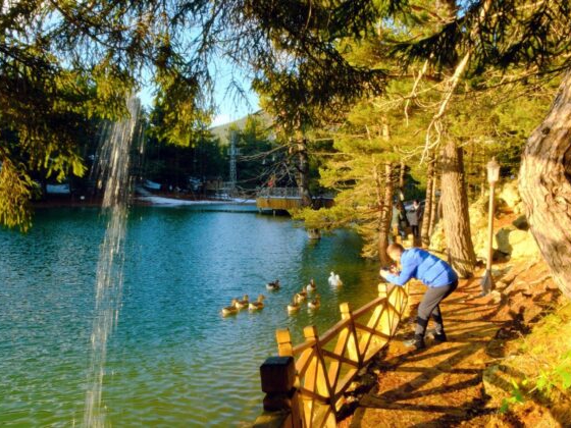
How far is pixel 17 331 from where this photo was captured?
31.9ft

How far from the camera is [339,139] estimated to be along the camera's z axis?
14.7 m

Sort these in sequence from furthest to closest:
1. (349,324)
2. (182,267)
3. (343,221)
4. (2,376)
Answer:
(182,267), (343,221), (2,376), (349,324)

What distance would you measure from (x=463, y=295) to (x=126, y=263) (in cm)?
1287

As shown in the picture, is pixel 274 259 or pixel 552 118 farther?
pixel 274 259

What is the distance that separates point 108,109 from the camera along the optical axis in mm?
6634

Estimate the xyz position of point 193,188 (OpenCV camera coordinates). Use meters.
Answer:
(-13.41, -3.77, 67.57)

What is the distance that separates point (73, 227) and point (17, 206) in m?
25.1

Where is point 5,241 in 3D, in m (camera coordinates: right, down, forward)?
(-13.31, 1.28, 21.66)

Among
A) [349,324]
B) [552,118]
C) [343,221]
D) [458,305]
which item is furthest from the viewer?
[343,221]

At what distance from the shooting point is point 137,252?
20.6 metres

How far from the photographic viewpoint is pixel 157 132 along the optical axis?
6.80m

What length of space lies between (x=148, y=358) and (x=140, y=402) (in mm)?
1648

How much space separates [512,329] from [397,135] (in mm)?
6732

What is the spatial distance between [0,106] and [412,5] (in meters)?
7.22

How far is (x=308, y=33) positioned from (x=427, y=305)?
12.6 ft

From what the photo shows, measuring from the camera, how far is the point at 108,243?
2406cm

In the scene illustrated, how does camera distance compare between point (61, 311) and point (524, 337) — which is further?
point (61, 311)

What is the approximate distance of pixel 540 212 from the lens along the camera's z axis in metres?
4.46

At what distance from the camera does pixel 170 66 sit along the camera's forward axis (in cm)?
582

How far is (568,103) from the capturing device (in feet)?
14.7

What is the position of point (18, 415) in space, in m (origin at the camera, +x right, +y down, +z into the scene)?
(-3.73, 2.82, 6.39)

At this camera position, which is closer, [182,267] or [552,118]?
[552,118]
